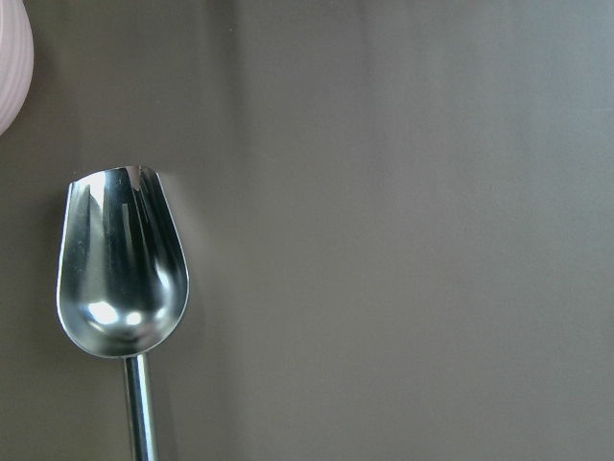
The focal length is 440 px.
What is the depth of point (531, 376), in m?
0.38
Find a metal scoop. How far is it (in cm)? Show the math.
Position in the image: (122, 274)
Opposite edges: (58, 306), (180, 317)
Size in pixels = √((180 - 58)² + (317 - 306)²) = 122 px
True size ≈ 9.0 cm
Distance = focal length × true size / size in pixels = 440 × 9.0 / 122 = 32.5 cm
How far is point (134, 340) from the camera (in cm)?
33.0
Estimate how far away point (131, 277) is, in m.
0.34
